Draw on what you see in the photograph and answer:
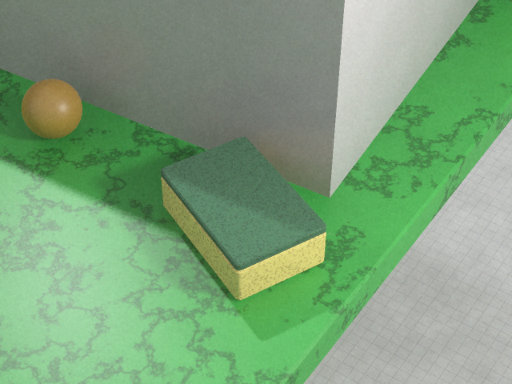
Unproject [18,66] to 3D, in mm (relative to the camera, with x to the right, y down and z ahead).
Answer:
(-183, -97, 785)

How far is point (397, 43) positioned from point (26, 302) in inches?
11.99

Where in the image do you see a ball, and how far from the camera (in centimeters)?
(51,109), 70.9 centimeters

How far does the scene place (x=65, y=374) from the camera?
0.589 m

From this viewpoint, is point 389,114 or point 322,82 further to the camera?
point 389,114

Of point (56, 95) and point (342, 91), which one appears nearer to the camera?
point (342, 91)

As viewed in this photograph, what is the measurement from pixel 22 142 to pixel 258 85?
0.187 meters

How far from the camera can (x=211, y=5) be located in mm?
642

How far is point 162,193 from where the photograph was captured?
67.8cm

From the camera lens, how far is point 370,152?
73.0 cm

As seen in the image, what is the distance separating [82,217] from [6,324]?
0.321 feet

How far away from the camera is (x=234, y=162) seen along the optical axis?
2.199ft

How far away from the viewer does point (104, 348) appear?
0.603 m

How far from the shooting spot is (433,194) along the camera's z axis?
700mm

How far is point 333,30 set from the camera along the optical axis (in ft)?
1.982

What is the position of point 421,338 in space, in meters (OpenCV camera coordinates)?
(0.249, 0.220, 1.540)

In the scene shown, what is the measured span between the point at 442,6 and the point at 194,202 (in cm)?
27.0

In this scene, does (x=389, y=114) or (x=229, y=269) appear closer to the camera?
(x=229, y=269)
